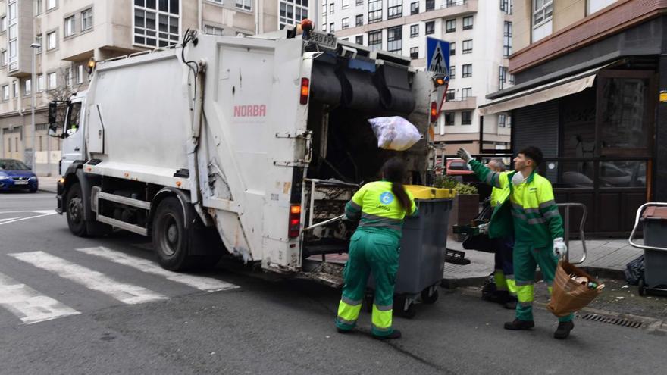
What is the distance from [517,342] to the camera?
489 cm

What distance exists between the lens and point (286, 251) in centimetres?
574

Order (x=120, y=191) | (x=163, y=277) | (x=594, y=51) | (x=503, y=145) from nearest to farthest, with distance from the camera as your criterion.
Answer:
(x=163, y=277) < (x=120, y=191) < (x=594, y=51) < (x=503, y=145)

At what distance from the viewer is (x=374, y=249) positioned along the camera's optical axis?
15.7 ft

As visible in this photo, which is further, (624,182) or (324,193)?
(624,182)

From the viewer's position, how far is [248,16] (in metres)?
37.7

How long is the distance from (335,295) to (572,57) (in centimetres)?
850

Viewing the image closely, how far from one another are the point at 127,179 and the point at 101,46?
1017 inches

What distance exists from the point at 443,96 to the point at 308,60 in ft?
7.70

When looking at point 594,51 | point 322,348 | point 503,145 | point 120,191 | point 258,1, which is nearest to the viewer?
point 322,348

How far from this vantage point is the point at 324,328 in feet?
16.8

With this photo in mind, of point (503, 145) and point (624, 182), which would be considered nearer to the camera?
point (624, 182)

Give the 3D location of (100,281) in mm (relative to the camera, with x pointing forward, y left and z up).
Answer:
(6734, 2709, -1092)

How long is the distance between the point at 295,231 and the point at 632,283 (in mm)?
4318

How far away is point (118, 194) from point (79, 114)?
2034mm

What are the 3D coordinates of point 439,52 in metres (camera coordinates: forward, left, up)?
(8.45, -1.54, 1.97)

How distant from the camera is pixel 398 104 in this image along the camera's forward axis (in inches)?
270

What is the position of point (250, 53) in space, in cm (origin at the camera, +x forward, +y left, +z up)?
(621, 89, 144)

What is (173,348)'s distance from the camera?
4.47 metres

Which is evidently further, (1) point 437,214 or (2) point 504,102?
(2) point 504,102

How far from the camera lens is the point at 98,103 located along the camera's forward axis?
9273 millimetres

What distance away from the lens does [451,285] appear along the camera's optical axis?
705 centimetres

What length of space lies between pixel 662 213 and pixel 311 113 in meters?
4.09
